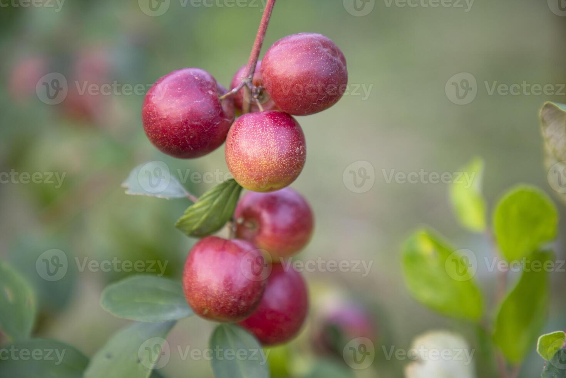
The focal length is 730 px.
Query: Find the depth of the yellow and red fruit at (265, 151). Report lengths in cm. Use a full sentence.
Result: The distance from the camera to the yellow and red fruit at (265, 151) is 23.0 cm.
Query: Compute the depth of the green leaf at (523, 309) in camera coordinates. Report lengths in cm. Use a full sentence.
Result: The camera sees the green leaf at (523, 309) at a depth of 29.3 cm.
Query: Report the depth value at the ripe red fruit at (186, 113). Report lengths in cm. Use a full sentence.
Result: From where the picture was taken, the ripe red fruit at (186, 113) is about 23.7 cm away.
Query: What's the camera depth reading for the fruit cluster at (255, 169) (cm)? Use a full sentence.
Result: The distance from the camera to the fruit cluster at (255, 169) is 23.3 cm.
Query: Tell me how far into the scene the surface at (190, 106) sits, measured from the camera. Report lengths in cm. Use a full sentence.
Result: The distance between the lens and the surface at (190, 106) is 23.7 cm.
